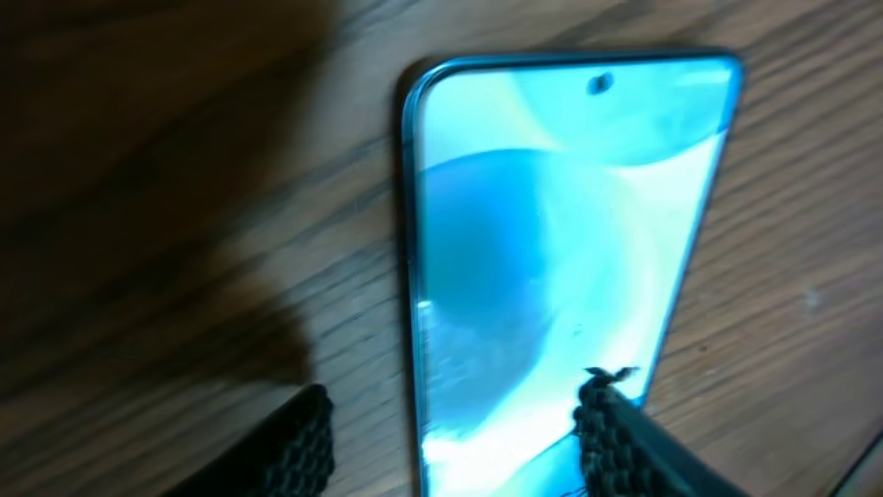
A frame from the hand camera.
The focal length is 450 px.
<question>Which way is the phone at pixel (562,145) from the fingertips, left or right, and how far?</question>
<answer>right 2.4 centimetres</answer>
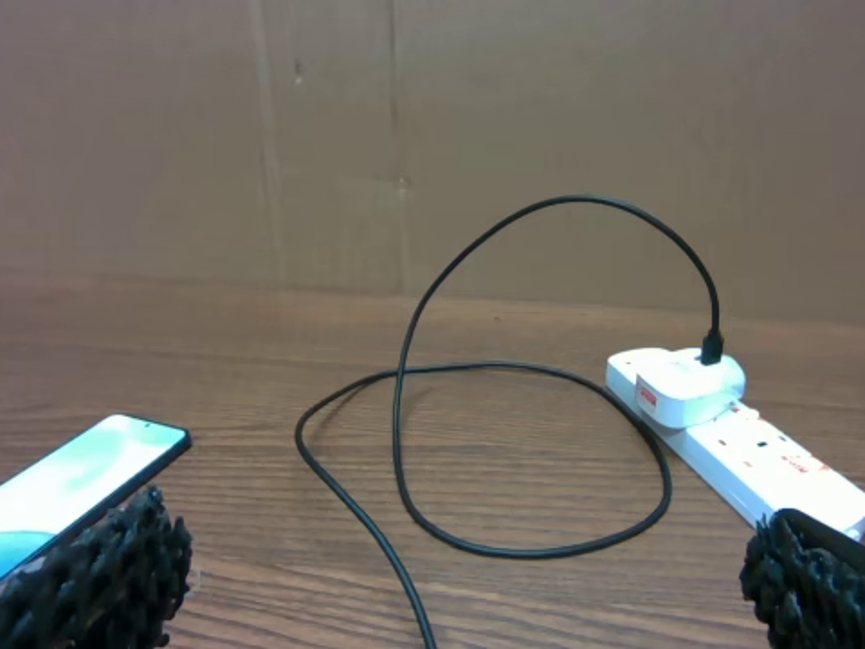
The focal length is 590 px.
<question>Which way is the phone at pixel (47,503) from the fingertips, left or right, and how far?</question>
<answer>left 25.9 centimetres</answer>
